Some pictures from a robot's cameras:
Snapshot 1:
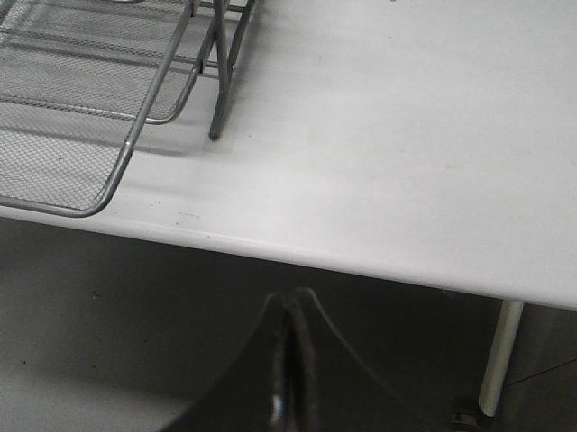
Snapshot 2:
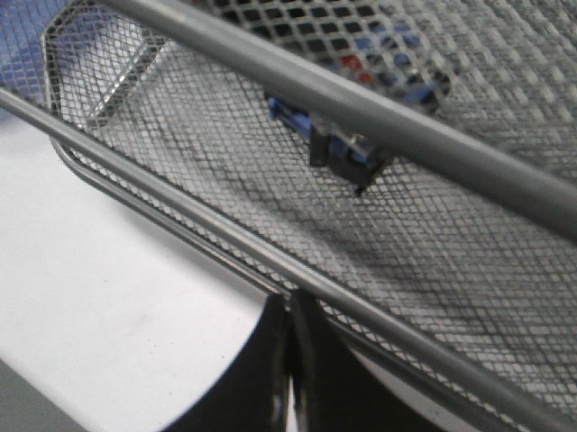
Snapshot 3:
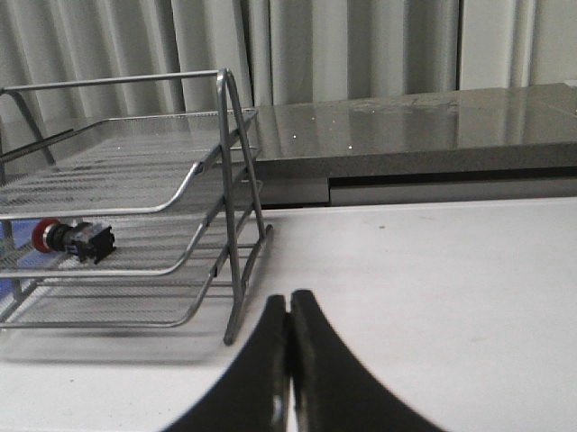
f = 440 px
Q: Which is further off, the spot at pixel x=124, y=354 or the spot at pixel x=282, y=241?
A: the spot at pixel x=282, y=241
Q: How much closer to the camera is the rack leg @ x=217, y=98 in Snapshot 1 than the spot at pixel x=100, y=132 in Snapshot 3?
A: 21.8 cm
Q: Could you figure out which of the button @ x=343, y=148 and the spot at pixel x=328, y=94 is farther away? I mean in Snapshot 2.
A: the button @ x=343, y=148
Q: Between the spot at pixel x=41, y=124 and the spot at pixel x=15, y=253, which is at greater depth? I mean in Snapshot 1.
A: the spot at pixel x=15, y=253
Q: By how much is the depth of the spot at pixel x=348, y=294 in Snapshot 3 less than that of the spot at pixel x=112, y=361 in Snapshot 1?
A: 61.2 cm
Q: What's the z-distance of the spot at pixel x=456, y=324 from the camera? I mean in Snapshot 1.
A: 112.3 cm
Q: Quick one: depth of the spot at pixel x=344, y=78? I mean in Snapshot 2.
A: 6.8 cm
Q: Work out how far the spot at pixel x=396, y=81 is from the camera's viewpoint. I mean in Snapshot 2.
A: 10.8 cm
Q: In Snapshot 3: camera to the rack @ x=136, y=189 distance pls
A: 45.3 cm
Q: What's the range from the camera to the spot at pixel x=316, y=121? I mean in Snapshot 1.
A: 47.7 cm
